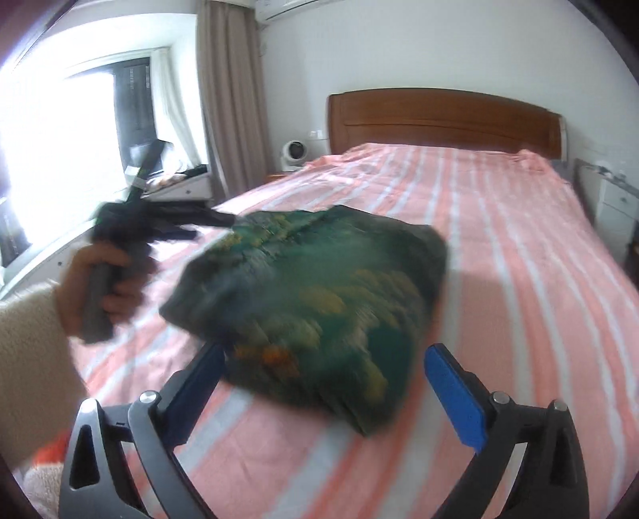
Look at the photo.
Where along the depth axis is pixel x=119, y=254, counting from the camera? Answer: roughly 0.2 m
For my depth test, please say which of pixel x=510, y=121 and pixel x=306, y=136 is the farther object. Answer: pixel x=306, y=136
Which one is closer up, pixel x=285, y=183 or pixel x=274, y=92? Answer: pixel x=285, y=183
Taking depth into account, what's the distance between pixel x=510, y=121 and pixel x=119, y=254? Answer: roughly 2.1 m
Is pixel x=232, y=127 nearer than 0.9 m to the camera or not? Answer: nope
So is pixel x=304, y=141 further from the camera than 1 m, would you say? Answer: yep
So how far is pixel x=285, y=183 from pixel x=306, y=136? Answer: roughly 1.4 m
